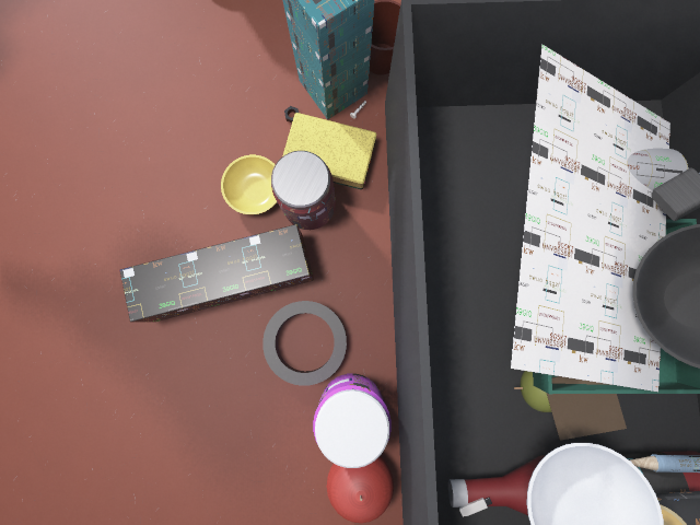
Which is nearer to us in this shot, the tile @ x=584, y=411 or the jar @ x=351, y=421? The jar.
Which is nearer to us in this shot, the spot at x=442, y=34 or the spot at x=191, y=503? The spot at x=442, y=34.
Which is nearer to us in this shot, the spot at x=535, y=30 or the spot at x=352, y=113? The spot at x=535, y=30.
